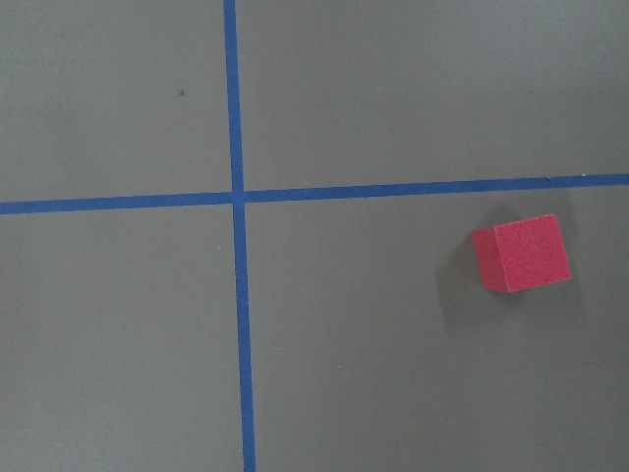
Input: What's the depth to the point at column 420, row 85 in centimeters?
Output: 39.6 cm.
Input: Looking at this photo, what's the depth of the point at column 404, row 408 in centimeters?
Output: Roughly 38.5 cm.
Input: What's the camera's distance to the point at column 124, row 285 in centimeters?
Output: Roughly 38.3 cm.
Input: What's the distance between the point at column 127, row 430 and the point at column 149, row 182 in centimeters?
Output: Somewhere around 20.7 cm.
